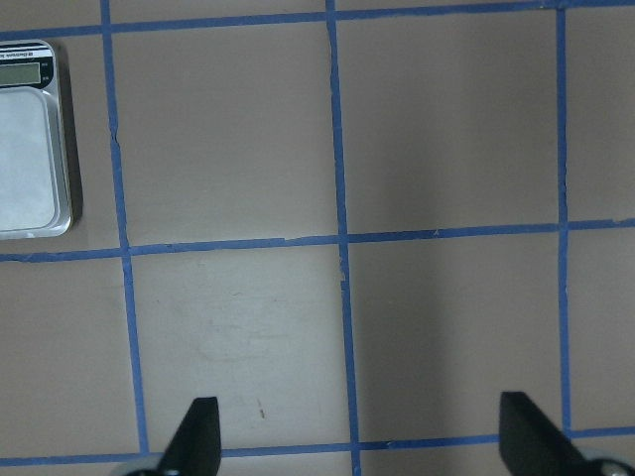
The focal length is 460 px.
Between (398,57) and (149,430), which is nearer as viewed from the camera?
(398,57)

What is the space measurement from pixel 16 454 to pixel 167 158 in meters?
0.38

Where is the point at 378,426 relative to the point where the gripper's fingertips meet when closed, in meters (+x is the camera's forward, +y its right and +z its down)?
(0.362, 0.054, 0.155)

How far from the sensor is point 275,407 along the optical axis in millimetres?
521

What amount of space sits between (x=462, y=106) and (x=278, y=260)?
26.0 cm

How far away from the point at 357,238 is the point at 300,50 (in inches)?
8.33

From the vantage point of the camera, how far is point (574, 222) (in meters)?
0.50

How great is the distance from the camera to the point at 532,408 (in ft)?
0.43

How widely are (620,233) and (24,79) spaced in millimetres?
656

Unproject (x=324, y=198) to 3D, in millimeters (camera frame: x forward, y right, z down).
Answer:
(503, 5, -45)

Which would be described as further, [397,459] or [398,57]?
[397,459]

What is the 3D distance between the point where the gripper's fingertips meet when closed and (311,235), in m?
0.35

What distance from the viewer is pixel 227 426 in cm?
52.3

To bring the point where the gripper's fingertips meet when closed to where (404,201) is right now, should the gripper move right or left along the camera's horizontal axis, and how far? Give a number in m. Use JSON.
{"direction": "right", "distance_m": 0.080}

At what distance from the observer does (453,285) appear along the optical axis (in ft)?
1.67

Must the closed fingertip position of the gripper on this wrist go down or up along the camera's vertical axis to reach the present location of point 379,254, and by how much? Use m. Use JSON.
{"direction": "up", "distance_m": 0.041}

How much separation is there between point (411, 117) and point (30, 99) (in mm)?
391

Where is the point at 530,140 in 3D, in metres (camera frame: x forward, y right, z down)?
(0.498, 0.227, -0.108)

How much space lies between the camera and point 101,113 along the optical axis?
497 mm

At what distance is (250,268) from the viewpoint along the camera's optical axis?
1.671 feet

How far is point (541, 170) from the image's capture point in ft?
1.64

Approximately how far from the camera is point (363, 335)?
514 millimetres

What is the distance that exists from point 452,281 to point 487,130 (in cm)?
16.8

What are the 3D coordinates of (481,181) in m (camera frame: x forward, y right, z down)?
(0.501, 0.176, -0.063)
